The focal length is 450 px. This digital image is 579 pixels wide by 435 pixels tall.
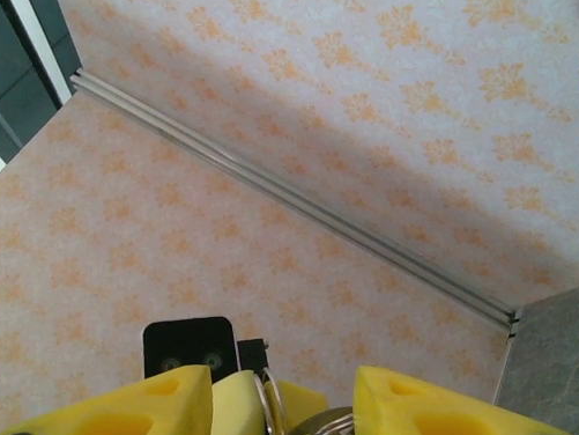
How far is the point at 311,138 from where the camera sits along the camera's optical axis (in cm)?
71.6

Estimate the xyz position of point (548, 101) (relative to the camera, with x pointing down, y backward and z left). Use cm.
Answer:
(-12.0, -46.6, -26.7)

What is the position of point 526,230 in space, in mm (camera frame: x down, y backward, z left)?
(19, -647, -338)

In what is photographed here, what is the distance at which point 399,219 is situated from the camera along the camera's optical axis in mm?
781

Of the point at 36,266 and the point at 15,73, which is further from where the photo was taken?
the point at 15,73

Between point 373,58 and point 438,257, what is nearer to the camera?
point 373,58

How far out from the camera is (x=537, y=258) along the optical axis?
0.683m

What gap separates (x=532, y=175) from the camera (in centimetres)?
55.8

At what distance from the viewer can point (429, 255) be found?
82.7 cm

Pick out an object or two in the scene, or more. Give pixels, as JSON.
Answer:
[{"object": "thin metal keyring", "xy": [274, 405]}]

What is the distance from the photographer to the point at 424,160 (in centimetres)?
63.0

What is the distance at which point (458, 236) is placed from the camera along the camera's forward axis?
739mm

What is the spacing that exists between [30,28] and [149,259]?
198.0 centimetres

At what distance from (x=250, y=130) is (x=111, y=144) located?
28.7 centimetres

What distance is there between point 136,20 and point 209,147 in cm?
26.1

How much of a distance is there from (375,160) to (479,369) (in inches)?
17.17

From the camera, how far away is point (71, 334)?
0.724m

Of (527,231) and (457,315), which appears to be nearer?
(527,231)
